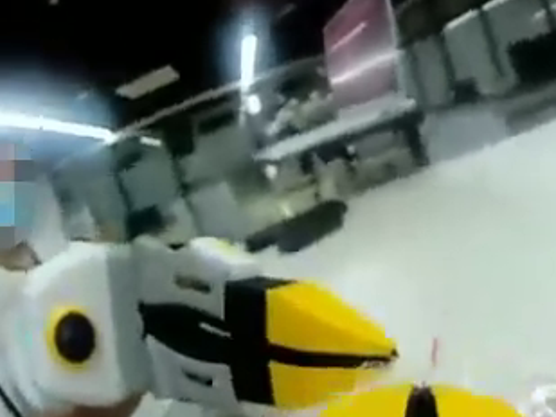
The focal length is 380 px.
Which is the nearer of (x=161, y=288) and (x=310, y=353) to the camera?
(x=310, y=353)

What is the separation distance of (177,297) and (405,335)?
14.5cm

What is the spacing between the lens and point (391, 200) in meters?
0.56

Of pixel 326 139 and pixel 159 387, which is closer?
pixel 159 387

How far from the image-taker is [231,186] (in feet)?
14.39

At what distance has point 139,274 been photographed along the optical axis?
0.18 m

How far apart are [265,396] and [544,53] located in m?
3.37

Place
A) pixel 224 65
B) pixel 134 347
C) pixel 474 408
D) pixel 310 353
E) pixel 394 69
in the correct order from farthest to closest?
pixel 224 65 → pixel 394 69 → pixel 134 347 → pixel 310 353 → pixel 474 408

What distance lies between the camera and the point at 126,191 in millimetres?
4448

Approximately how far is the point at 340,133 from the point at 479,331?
18.05 inches

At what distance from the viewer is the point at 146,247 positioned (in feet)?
0.57

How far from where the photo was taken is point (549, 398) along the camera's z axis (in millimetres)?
120

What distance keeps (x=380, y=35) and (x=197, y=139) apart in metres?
4.00

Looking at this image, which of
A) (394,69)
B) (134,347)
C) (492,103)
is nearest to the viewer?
(134,347)

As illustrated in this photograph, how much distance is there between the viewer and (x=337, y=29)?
801mm

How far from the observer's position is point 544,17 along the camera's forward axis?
8.256ft

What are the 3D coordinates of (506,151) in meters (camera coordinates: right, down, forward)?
(0.408, -0.107, 0.594)

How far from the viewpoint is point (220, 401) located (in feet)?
0.53

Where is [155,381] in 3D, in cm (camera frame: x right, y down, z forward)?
(-6.9, 8.5, 17.6)

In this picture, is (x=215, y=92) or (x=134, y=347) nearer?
(x=134, y=347)

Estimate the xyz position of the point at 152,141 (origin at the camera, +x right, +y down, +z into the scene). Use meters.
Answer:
(-1.577, -0.783, 4.422)

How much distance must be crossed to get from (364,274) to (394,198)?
259 mm

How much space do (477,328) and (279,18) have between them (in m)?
0.82
